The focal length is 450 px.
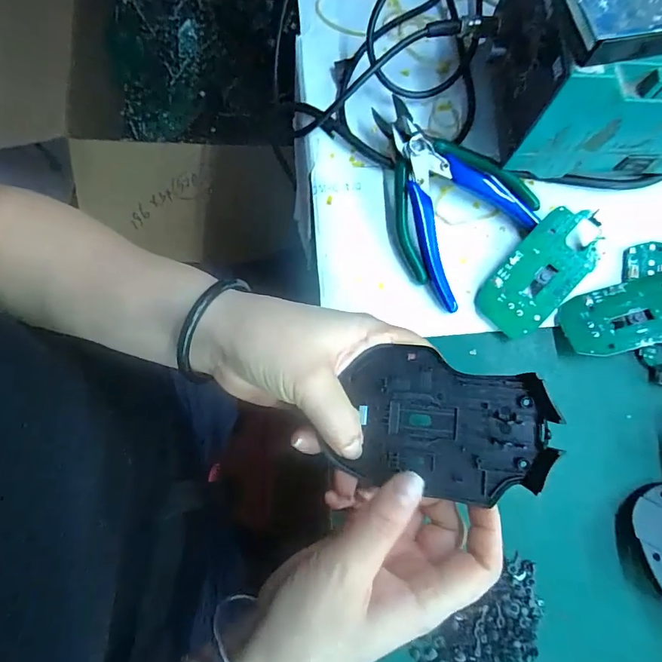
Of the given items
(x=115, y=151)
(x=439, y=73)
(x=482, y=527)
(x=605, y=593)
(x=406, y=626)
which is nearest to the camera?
(x=406, y=626)

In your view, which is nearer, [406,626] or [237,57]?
[406,626]

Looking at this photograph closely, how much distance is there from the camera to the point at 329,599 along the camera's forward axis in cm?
20.2

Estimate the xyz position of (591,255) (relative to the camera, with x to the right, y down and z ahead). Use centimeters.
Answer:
(17.0, -4.9, 29.4)

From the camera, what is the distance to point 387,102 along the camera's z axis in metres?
0.331

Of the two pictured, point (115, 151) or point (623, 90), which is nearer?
point (623, 90)

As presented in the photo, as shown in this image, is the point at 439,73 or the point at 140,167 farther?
the point at 140,167

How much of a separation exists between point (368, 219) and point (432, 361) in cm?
13.1

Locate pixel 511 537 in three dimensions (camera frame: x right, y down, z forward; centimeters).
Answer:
(11.3, 12.9, 28.0)

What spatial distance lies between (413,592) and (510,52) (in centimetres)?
31.4

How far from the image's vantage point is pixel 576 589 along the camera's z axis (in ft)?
0.916

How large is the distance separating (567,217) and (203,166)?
0.529m

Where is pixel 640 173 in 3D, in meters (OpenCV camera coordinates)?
(0.209, -0.106, 0.303)

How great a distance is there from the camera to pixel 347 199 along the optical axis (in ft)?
1.057

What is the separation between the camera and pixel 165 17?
0.801 metres

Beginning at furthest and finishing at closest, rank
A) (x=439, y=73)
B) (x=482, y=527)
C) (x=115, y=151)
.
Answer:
(x=115, y=151) > (x=439, y=73) > (x=482, y=527)

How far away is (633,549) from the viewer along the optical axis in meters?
0.275

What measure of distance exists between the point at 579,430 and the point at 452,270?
0.135 metres

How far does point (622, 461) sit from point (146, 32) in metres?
0.951

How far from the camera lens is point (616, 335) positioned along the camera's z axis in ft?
0.948

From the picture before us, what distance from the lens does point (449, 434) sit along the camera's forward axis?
0.759ft

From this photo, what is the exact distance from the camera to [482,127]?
31.9 cm

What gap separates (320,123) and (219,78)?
622 millimetres
